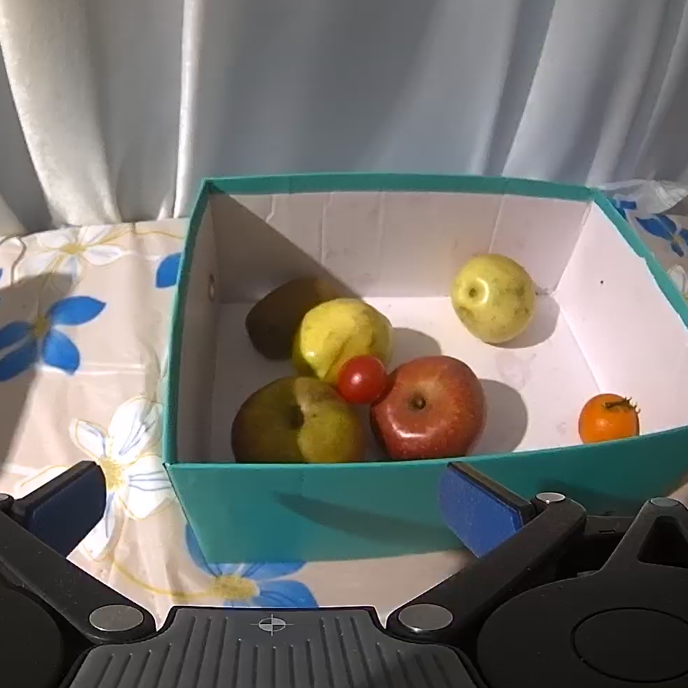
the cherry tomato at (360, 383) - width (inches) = 1.0
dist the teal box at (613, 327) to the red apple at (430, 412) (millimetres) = 174
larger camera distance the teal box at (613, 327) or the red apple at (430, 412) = teal box
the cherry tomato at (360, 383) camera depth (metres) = 0.276
